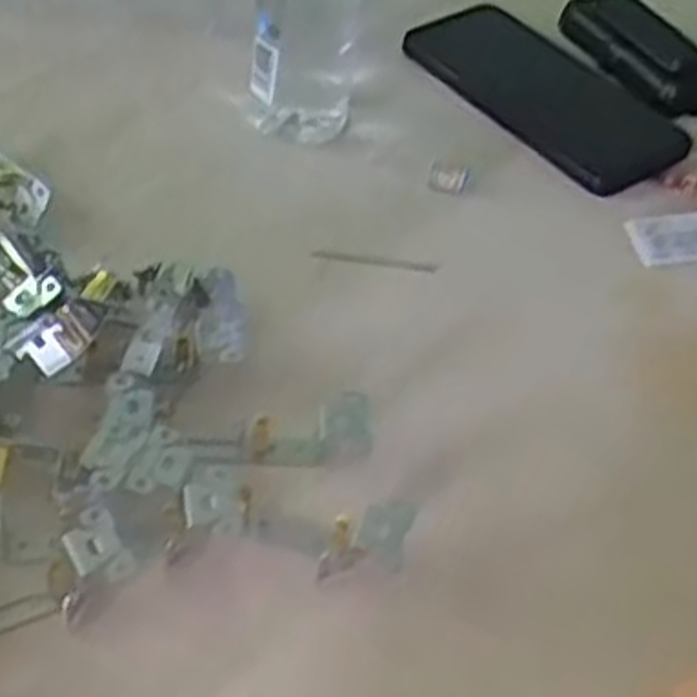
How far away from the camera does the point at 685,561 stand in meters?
0.481

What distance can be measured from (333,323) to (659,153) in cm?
25.4

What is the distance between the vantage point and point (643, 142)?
2.303 feet

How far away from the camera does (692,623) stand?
45.2 cm

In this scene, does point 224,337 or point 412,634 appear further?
point 224,337

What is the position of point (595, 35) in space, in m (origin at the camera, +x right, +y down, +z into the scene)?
(0.151, -0.193, 0.732)

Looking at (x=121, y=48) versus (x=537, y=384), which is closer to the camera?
(x=537, y=384)

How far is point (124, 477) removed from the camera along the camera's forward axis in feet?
1.426

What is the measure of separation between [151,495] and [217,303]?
95 millimetres

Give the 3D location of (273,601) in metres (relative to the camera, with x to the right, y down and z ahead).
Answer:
(-0.027, 0.092, 0.422)

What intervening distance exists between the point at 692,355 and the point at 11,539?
0.313 metres

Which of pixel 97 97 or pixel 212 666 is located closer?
pixel 212 666

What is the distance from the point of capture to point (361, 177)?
616 millimetres

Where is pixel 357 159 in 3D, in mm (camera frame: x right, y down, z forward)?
(4, -101, 626)

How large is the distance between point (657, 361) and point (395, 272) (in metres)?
0.128

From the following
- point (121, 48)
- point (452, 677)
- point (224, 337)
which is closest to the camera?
point (452, 677)

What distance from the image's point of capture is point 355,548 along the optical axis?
1.421 feet

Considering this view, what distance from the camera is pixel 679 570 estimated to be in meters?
0.476

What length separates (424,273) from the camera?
0.574 m

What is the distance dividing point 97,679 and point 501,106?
43.9 centimetres

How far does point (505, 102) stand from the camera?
2.312 feet

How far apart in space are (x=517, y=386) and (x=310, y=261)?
0.119 meters

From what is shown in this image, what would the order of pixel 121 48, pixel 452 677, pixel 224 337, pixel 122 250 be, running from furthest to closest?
1. pixel 121 48
2. pixel 122 250
3. pixel 224 337
4. pixel 452 677
